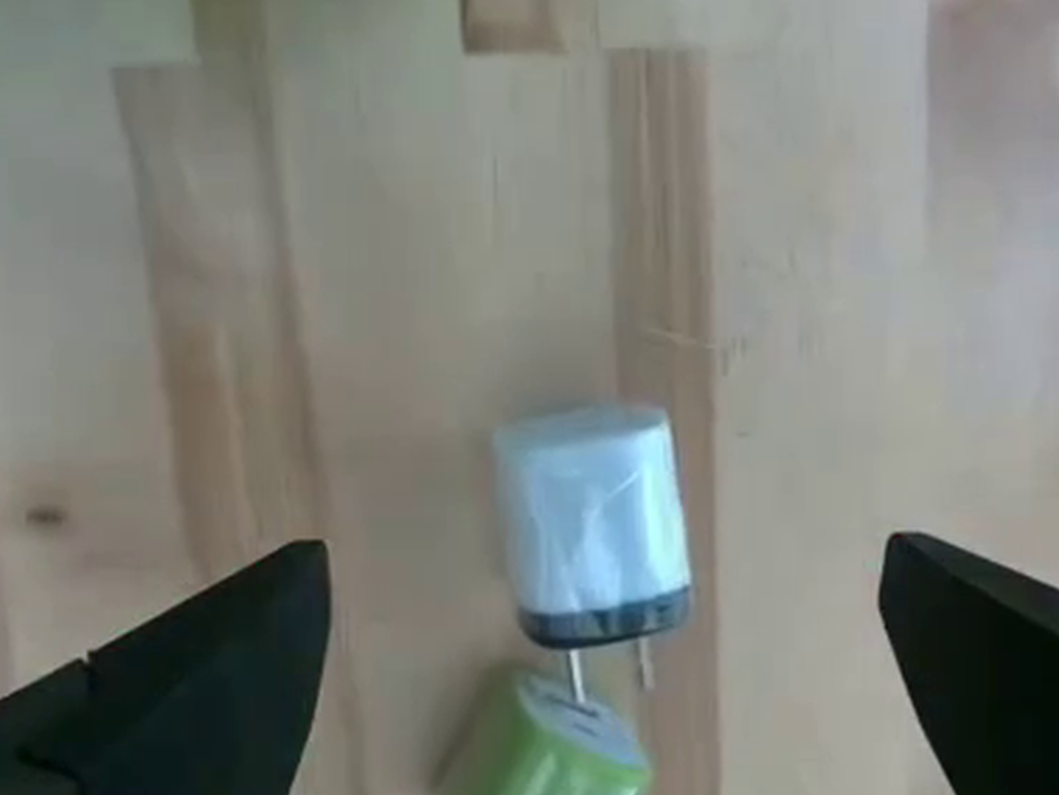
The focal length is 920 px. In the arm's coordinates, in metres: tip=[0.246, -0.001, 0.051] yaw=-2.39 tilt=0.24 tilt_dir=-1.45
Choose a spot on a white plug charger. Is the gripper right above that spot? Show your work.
White plug charger: pixel (594, 526)
Where the gripper would land: (573, 511)
Error right in the picture ≈ 0.004 m
Error up in the picture ≈ -0.002 m
Picture right, in the arm's axes = (cos(yaw), sin(yaw)) = (cos(-2.39), sin(-2.39)) = (-0.731, -0.683)
Picture up, in the arm's axes = (-sin(yaw), cos(yaw)) = (0.683, -0.731)
Move = error right * picture right + error up * picture up = 0.004 * (-0.731, -0.683) + (-0.002) * (0.683, -0.731) = (-0.004, -0.001) m
New position = tip + move = (0.246, -0.001) + (-0.004, -0.001) = (0.242, -0.002) m
Distance to move = sqrt((-0.004)^2 + (-0.001)^2) = 0.004 m
Lined up (within 0.02 m)? 0.004 < 0.02, so yes
